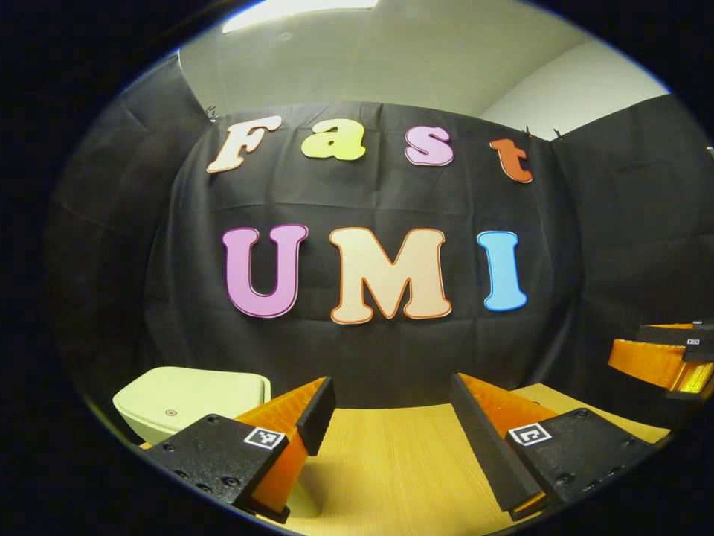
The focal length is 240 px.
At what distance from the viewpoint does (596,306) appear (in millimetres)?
438

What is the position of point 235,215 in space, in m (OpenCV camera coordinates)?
(-0.399, -0.190, 0.684)

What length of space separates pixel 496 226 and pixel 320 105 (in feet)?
2.889

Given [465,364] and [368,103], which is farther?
[368,103]

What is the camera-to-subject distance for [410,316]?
2.086 feet

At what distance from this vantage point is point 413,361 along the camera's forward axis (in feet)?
2.044

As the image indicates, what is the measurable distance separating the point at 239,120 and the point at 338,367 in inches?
45.80

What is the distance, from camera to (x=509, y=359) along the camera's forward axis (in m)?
0.580

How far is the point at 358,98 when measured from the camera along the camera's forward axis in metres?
1.682

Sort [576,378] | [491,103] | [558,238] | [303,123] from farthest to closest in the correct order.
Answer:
[491,103], [303,123], [558,238], [576,378]

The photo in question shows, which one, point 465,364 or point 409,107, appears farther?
point 409,107

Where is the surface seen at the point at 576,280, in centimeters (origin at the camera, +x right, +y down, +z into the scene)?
(72.9, 4.4, 54.7)

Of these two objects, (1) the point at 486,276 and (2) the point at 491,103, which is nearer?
(1) the point at 486,276

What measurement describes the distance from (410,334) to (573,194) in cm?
87.1

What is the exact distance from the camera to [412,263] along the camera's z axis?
0.647 meters

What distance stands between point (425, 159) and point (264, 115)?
0.713 metres

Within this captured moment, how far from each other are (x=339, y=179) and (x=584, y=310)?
94.0cm

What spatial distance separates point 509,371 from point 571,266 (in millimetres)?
457

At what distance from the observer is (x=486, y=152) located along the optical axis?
698 mm

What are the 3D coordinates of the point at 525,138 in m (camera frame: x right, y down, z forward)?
(0.717, -0.679, 0.710)

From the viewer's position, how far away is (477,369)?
0.587 metres

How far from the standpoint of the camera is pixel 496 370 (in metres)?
0.581

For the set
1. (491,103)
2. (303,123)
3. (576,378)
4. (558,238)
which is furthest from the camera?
(491,103)
